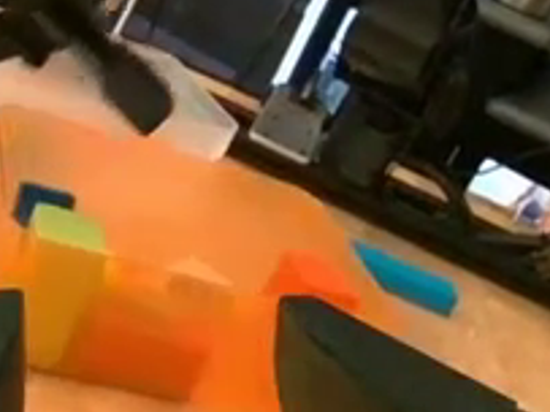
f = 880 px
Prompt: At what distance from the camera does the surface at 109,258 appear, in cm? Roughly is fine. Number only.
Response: 35

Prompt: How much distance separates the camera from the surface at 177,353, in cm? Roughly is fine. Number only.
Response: 38

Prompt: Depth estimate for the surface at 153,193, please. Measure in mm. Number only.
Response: 464

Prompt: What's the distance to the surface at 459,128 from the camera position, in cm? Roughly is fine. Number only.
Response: 103

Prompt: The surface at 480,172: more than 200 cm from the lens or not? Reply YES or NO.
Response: NO

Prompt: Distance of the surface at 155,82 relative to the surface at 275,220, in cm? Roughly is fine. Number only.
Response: 15

